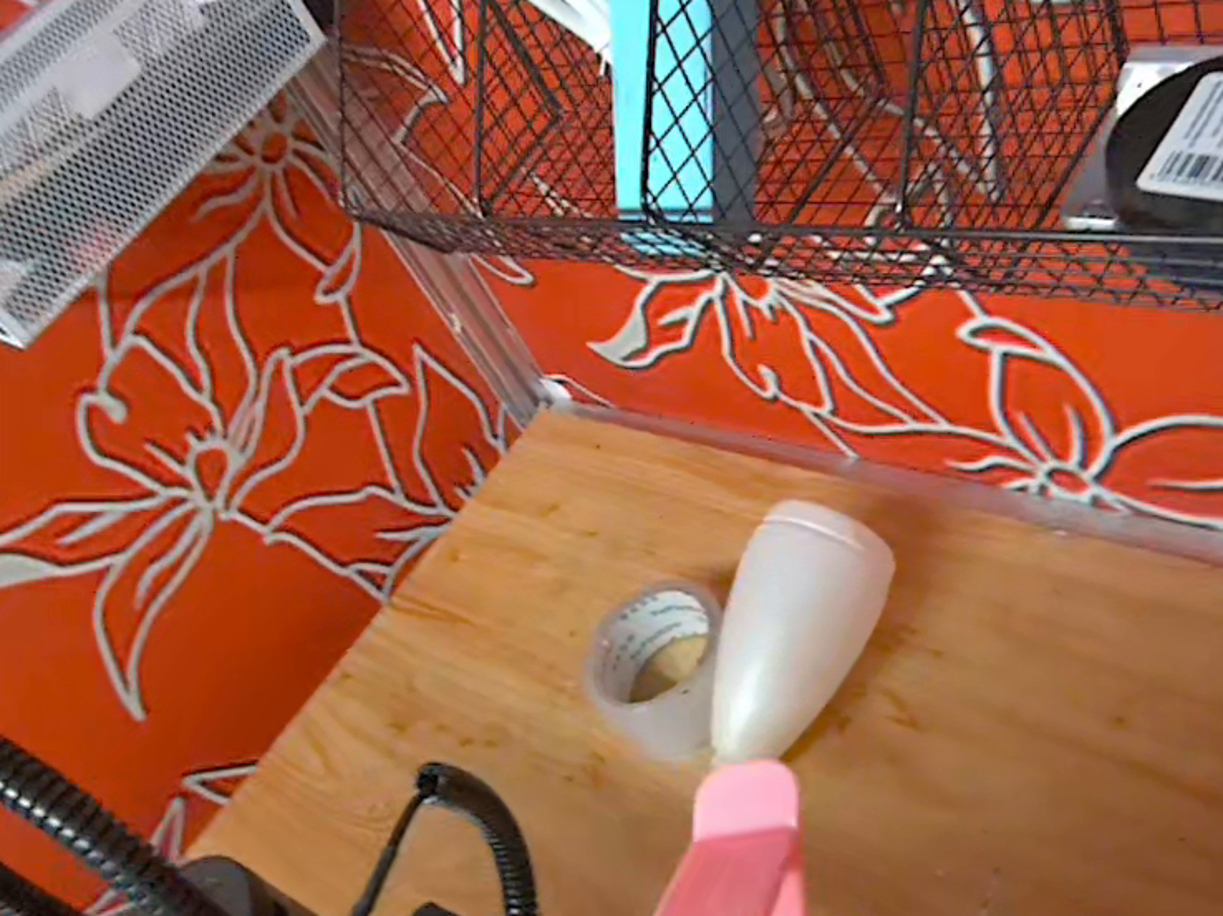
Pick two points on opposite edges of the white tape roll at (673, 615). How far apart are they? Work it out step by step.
Physical size ≈ 9.9 cm
Opposite edges: (644, 749), (655, 589)
Apparent size = √((655 - 644)² + (749 - 589)²) = 160 px
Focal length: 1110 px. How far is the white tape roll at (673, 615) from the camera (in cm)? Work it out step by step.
Depth = focal length × physical size / apparent size = 1110 × 9.9 / 160 = 68.7 cm
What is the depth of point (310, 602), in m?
0.917
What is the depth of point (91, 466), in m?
0.777
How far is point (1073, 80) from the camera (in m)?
0.462
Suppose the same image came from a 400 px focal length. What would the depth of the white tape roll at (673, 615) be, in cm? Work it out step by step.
Depth = focal length × physical size / apparent size = 400 × 9.9 / 160 = 24.8 cm
